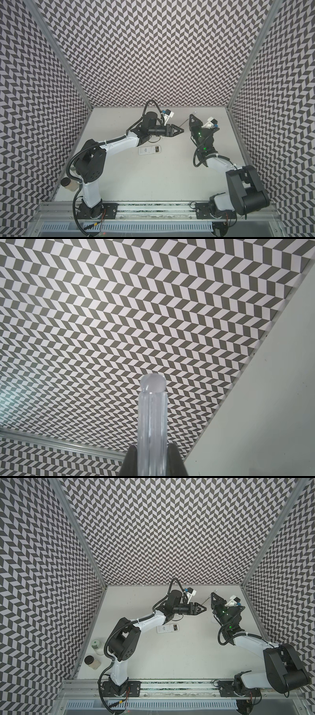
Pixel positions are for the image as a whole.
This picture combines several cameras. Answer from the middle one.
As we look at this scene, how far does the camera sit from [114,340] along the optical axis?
1.475 ft

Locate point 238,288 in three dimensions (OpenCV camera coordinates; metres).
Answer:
(0.174, -0.140, 0.356)

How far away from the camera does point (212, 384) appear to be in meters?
0.515

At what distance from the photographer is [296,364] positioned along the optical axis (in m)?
0.294

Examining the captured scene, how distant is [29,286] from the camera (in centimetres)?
37.8

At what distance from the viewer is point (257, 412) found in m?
0.371

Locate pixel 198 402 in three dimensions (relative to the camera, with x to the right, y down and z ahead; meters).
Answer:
(0.142, 0.147, 0.566)

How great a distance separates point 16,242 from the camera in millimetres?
330

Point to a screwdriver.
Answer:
(152,418)

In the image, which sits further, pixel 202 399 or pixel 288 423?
pixel 202 399

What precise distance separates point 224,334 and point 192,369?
0.132 meters

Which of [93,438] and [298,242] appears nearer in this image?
[298,242]

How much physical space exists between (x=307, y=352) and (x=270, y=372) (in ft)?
0.268

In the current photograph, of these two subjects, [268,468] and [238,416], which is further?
[238,416]

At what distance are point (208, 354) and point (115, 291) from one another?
11.29 inches

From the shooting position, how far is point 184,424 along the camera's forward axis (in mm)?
643

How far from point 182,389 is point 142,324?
0.811 ft

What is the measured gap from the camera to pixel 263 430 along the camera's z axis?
344mm
